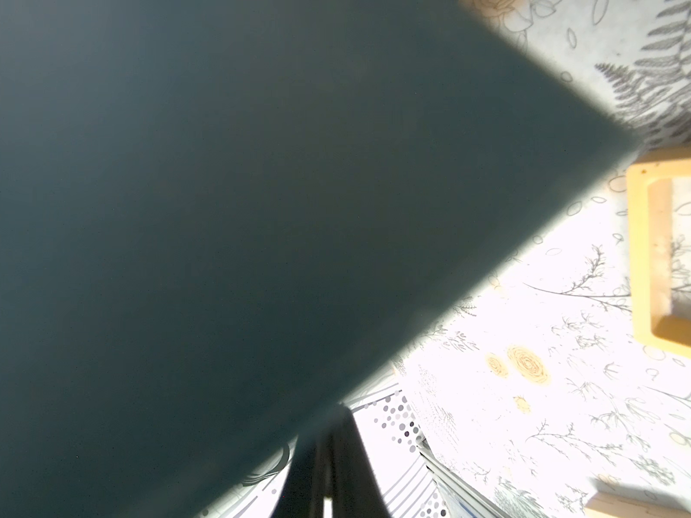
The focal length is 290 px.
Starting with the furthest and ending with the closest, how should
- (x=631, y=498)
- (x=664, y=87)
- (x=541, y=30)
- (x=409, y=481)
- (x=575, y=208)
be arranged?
1. (x=631, y=498)
2. (x=575, y=208)
3. (x=541, y=30)
4. (x=664, y=87)
5. (x=409, y=481)

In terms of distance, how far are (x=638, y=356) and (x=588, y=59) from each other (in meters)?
0.16

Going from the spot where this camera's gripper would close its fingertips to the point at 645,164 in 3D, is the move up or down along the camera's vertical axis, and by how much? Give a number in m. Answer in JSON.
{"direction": "up", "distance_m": 0.088}

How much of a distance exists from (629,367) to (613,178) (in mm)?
113

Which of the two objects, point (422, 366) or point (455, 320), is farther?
point (422, 366)

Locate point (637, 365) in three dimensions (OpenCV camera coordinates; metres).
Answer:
(0.176, 0.061, 0.186)

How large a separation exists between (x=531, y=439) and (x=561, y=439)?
1.69 inches

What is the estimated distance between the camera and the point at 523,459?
330 millimetres

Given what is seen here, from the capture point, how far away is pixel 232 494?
0.209 ft

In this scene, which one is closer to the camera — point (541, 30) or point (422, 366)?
point (541, 30)

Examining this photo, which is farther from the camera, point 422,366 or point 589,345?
point 422,366

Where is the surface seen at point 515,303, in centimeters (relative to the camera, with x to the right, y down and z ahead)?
(13.9, 3.4, 24.6)

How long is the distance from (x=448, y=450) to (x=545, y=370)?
13.26 inches

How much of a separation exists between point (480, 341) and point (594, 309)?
0.13 m

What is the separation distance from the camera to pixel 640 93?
5.36 inches

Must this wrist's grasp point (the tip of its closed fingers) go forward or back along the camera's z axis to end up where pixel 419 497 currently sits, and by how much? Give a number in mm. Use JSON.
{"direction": "back", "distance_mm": 34}

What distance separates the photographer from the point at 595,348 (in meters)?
0.20

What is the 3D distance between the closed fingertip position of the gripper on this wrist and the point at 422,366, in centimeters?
39.8

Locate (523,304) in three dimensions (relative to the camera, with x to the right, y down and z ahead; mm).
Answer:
(141, 34, 241)

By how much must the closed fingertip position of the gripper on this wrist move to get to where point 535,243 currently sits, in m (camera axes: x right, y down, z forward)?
(0.136, -0.061, 0.114)

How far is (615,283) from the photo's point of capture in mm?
177

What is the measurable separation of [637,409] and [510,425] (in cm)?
14.9

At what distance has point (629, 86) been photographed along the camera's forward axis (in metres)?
0.14

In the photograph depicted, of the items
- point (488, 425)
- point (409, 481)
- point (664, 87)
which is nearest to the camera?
point (409, 481)

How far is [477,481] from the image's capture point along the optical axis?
1.494 feet

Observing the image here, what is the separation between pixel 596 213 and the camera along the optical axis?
171 millimetres

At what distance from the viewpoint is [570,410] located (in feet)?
0.80
